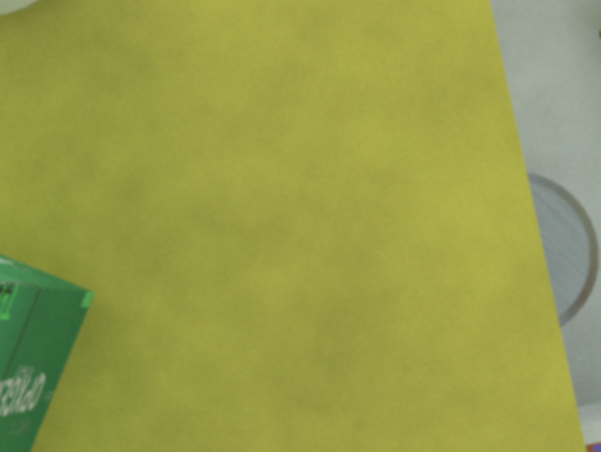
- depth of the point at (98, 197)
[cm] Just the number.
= 61
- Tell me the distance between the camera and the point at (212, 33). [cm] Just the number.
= 61
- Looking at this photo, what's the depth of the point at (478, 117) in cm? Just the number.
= 60
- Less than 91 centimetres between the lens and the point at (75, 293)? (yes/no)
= Yes
